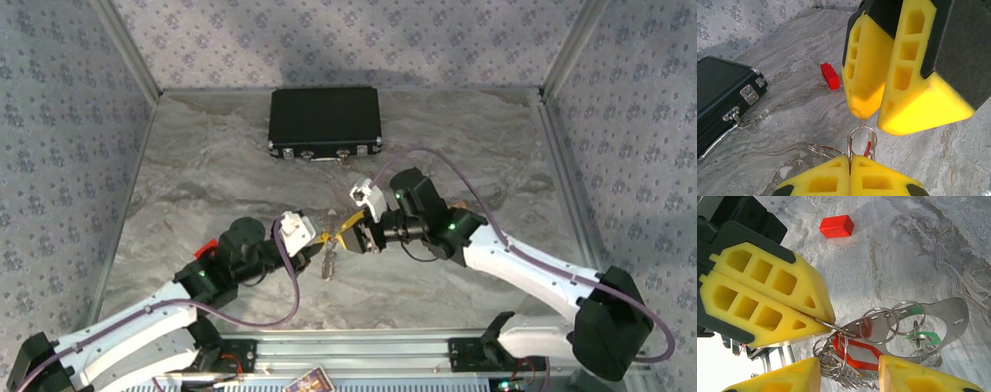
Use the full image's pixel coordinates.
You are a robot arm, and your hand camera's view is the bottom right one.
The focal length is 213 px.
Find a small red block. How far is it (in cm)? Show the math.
Pixel: (836, 226)
Opposite edges: (819, 229), (854, 224)
Span in pixels = sqrt((854 - 819)**2 + (229 - 224)**2) = 35 px
Actual span ~ 6.9 cm
Distance = focal length * actual span / span in pixels = 213 * 6.9 / 35 = 42.0 cm
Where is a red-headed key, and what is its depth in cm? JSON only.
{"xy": [860, 354], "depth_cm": 11.9}
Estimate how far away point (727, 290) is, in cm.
10.5
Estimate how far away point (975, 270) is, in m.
0.271
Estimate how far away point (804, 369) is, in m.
0.079
